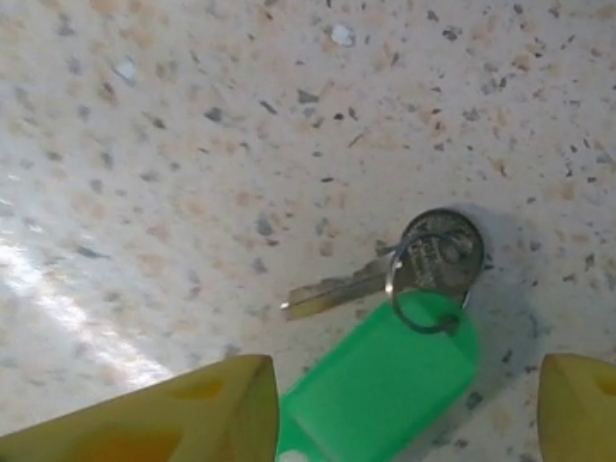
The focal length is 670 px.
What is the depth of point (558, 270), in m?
0.13
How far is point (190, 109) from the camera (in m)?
0.13
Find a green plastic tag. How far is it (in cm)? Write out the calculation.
Location: (389, 377)
Endpoints: (328, 355), (408, 442)
Span in pixels = √((408 − 328)² + (442 − 355)²) = 118 px
Physical span ≈ 2.1 cm
Distance from the camera = focal length × physical span ÷ span in pixels = 670 × 2.1 ÷ 118 = 11.9 cm
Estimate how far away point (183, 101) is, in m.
0.13
